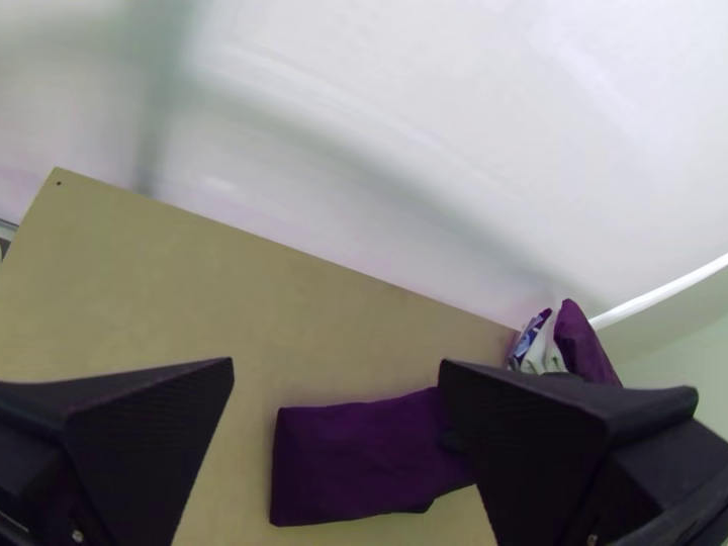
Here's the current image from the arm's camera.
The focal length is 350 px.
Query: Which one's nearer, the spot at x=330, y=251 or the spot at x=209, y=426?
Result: The spot at x=209, y=426.
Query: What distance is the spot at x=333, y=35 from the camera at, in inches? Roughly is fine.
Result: 13 inches.
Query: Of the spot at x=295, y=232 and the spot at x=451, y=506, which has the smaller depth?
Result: The spot at x=451, y=506.
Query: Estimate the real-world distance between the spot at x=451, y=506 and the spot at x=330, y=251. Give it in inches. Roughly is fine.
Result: 21 inches.
